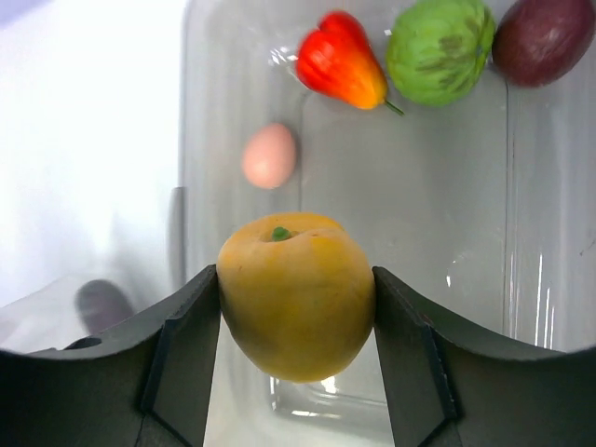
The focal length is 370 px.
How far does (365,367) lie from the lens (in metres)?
0.329

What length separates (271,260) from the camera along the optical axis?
117mm

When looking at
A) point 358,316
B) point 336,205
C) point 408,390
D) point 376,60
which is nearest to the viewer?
point 408,390

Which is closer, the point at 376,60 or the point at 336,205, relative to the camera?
the point at 376,60

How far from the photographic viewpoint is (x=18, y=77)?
0.468 metres

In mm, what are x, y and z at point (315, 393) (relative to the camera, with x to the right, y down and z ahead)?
(13, 158, 346)

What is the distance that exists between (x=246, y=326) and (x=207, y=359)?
0.016 m

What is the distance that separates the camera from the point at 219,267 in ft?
0.430

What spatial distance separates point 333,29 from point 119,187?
29.5cm

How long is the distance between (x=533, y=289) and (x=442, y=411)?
25.5 centimetres

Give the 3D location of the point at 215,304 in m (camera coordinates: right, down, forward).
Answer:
(-0.030, 0.027, 0.128)

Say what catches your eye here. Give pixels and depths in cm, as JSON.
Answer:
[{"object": "yellow fruit", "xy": [296, 293], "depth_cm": 11.2}, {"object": "bin", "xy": [419, 214], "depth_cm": 30.8}, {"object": "pink egg", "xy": [271, 155], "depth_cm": 30.6}, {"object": "red fruit", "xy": [340, 62], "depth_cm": 27.4}]

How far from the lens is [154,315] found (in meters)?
0.094

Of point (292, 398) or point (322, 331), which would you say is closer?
point (322, 331)

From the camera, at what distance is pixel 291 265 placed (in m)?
0.115

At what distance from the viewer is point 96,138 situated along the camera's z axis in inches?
16.79

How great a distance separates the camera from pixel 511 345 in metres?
0.070

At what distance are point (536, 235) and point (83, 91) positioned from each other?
0.497 metres
